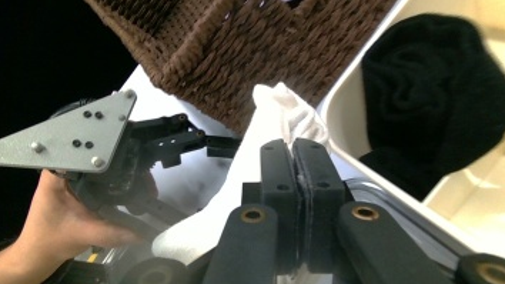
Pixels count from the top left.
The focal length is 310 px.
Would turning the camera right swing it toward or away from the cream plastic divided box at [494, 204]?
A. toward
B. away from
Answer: A.
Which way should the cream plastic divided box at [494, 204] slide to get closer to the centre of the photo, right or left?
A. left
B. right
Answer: A.
